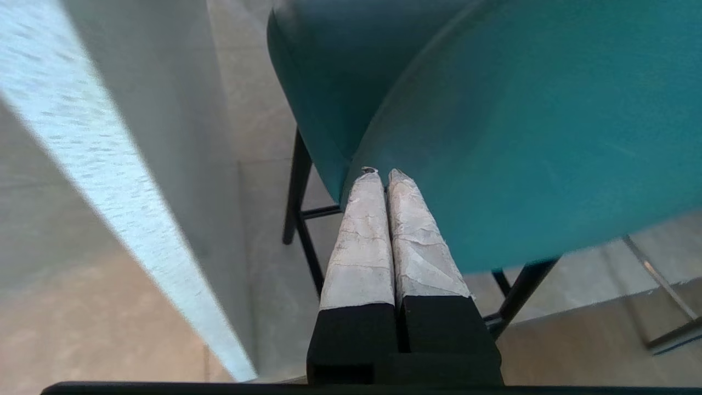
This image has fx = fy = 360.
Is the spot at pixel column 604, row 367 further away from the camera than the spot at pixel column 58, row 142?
yes
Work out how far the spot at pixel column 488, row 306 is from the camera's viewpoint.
91.2 centimetres
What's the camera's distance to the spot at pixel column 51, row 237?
86.0 centimetres
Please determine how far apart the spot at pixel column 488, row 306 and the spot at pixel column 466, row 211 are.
78.2 centimetres
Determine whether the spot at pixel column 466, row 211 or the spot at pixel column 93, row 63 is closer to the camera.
the spot at pixel column 93, row 63
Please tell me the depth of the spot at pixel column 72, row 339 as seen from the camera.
73.3 centimetres
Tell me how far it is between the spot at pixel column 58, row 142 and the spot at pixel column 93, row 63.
5.1 centimetres
